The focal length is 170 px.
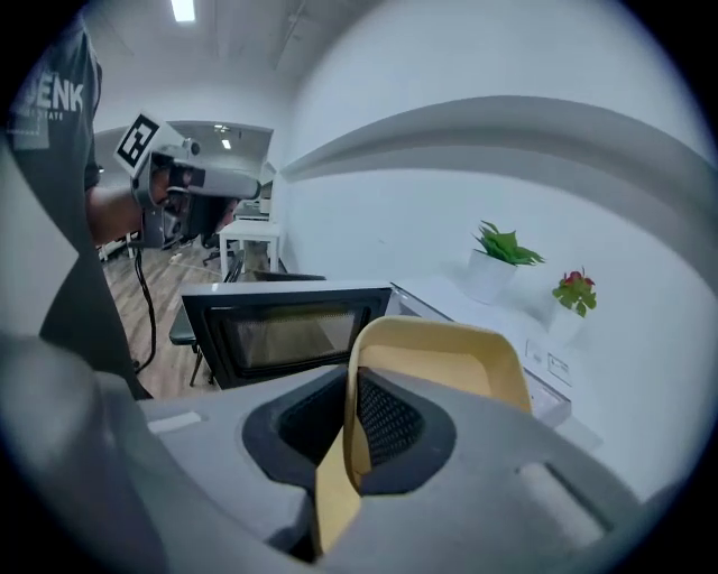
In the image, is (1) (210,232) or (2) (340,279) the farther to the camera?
(2) (340,279)

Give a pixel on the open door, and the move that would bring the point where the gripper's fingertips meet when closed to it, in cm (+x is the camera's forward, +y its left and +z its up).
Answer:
(285, 331), offset (16.9, 11.8, -2.8)

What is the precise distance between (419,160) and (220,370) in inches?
35.03

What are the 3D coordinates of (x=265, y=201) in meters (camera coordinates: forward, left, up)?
(2.764, 1.734, 1.561)

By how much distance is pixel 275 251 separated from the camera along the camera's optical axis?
5.191 feet

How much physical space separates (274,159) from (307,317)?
289.2cm

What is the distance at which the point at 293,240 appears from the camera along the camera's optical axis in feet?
6.826

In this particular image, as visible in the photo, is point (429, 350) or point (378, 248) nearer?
point (429, 350)

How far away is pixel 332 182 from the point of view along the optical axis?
3.797 feet

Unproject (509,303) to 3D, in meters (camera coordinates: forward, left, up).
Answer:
(0.364, -0.405, -0.050)

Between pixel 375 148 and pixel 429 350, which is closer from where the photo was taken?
pixel 429 350

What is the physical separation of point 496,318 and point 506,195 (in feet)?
1.219

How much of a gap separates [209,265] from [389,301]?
2974 millimetres

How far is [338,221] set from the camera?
112.9 centimetres

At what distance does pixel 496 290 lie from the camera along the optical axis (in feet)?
0.985

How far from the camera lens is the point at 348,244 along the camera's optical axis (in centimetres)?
104.7

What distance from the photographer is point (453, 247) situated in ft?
1.722

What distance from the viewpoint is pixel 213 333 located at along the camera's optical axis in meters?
0.203
